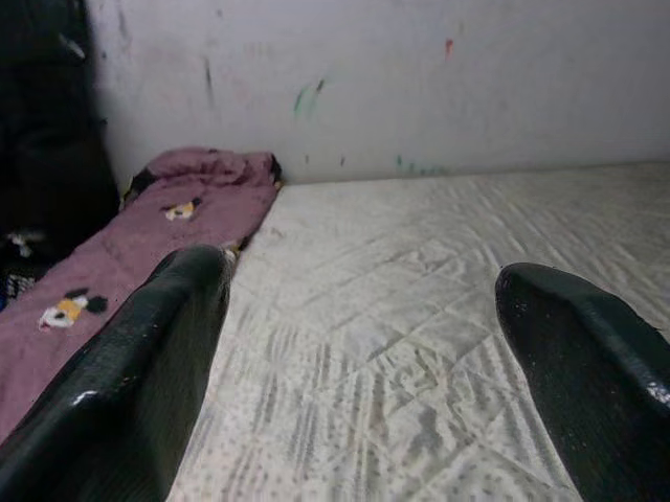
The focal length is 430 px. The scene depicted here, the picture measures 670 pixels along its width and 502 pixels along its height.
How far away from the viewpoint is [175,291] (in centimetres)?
7.5

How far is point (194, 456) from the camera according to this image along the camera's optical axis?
0.521 metres

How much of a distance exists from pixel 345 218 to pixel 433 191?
0.292 meters

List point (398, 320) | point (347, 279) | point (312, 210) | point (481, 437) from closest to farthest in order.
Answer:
point (481, 437)
point (398, 320)
point (347, 279)
point (312, 210)

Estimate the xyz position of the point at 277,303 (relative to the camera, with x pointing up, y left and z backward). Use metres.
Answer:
(-0.097, 0.111, -0.795)

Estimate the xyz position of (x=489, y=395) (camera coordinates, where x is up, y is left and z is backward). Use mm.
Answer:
(-191, -201, -562)

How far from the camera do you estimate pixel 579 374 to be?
71 mm

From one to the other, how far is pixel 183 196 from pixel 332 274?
616 millimetres

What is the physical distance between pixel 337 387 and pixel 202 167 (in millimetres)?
935

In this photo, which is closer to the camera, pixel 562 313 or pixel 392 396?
pixel 562 313

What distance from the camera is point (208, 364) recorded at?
0.092 metres

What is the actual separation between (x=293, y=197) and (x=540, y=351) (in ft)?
4.005

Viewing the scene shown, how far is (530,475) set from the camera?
1.514ft

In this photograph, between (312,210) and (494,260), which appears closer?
(494,260)

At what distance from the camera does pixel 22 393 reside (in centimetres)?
60.4

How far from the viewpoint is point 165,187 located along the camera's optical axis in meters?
1.301

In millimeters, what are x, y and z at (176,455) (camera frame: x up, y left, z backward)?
(-37, 29, -76)

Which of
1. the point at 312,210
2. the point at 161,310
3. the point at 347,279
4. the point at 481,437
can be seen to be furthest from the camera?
the point at 312,210

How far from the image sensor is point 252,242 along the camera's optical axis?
3.391 ft

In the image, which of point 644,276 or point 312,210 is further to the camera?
point 312,210

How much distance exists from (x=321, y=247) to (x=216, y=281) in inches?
34.86

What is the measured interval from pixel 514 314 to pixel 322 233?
3.105ft

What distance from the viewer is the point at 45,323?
30.43 inches
